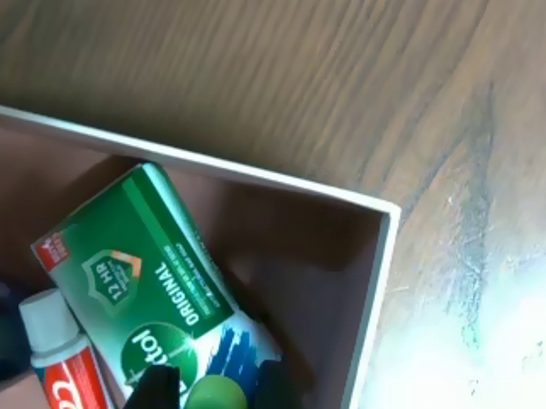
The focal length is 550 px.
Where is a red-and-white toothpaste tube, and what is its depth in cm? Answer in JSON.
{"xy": [65, 360], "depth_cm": 19.4}
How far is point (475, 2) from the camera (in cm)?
20.4
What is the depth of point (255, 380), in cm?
8.4
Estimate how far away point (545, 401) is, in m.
0.195
